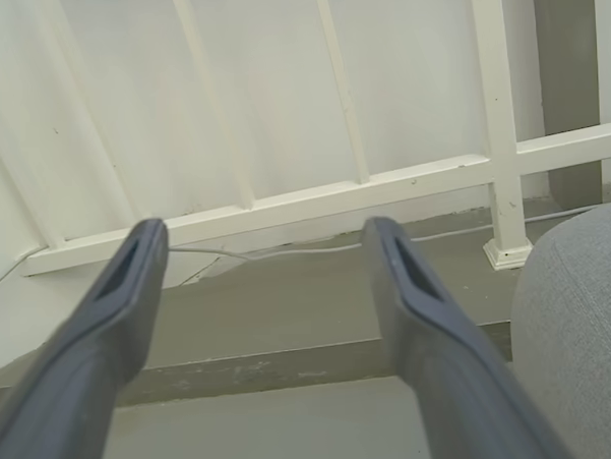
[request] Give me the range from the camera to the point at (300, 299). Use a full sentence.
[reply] From the lens, the point at (300, 299) is about 877 mm away.
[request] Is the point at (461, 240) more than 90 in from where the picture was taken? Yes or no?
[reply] no
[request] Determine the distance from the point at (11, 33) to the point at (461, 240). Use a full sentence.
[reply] The 3D distance between the point at (11, 33) and the point at (461, 240) comes to 868 mm.
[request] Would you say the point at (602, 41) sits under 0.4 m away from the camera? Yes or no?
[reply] no
